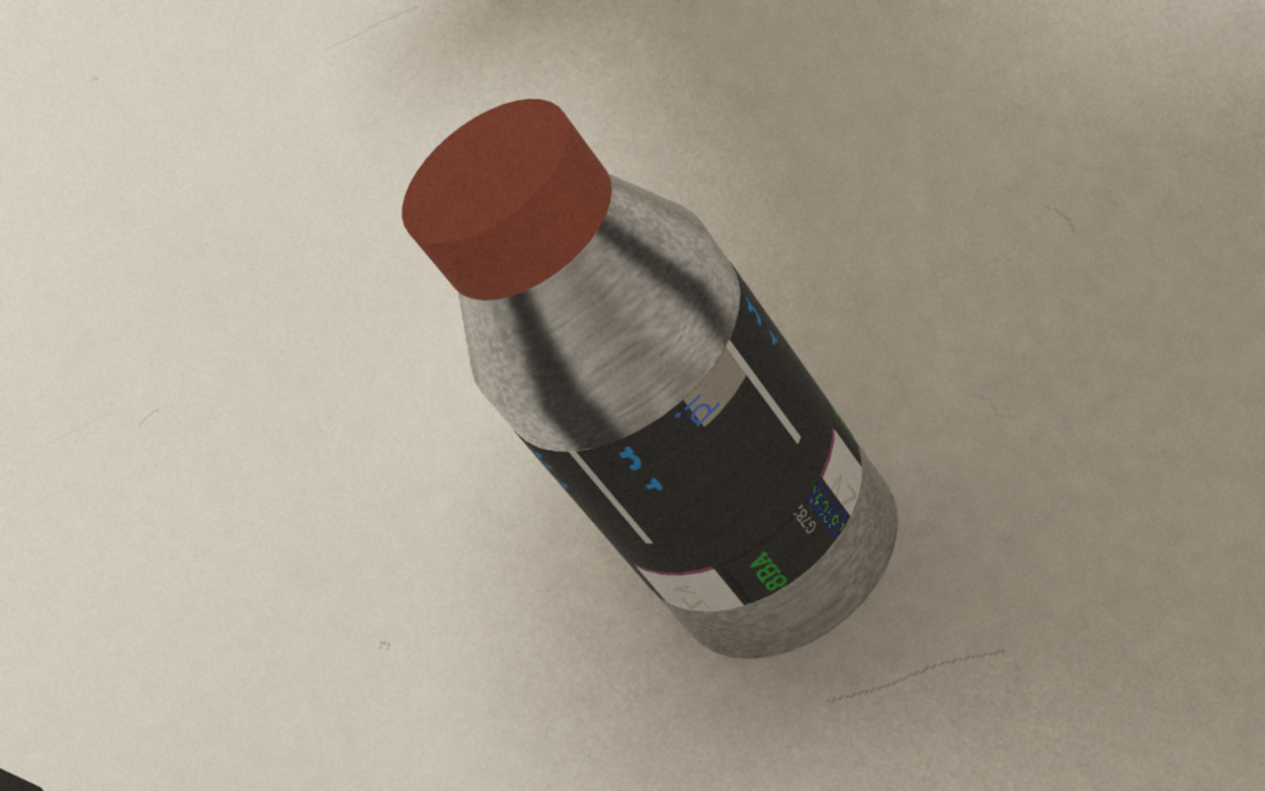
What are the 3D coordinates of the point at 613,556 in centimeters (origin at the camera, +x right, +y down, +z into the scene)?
(-0.4, 3.1, 41.2)

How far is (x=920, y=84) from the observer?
0.46m

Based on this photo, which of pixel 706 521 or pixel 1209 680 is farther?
pixel 706 521

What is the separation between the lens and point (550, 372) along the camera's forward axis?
0.33m

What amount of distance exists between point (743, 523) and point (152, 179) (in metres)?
0.32

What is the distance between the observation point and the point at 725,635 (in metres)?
0.37

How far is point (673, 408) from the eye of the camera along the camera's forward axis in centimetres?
33.5

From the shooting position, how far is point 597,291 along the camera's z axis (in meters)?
0.33

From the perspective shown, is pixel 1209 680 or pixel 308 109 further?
pixel 308 109

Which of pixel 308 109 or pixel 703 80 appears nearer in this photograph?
pixel 703 80

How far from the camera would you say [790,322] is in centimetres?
43.0

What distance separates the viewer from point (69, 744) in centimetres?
46.2

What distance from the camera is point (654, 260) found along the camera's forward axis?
33.0 centimetres

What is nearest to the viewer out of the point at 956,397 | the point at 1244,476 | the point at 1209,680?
the point at 1209,680

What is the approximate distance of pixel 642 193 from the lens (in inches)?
13.35

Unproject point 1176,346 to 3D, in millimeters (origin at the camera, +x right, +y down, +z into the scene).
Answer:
(94, -8, 373)

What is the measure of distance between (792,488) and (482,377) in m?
0.06

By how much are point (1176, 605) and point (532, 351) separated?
10.9 centimetres

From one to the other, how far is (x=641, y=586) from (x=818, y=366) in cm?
5.6

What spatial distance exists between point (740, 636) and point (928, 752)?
43 mm

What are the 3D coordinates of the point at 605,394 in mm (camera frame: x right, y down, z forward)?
(-4, 0, 330)

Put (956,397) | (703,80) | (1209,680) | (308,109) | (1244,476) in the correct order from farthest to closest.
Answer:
(308,109) → (703,80) → (956,397) → (1244,476) → (1209,680)
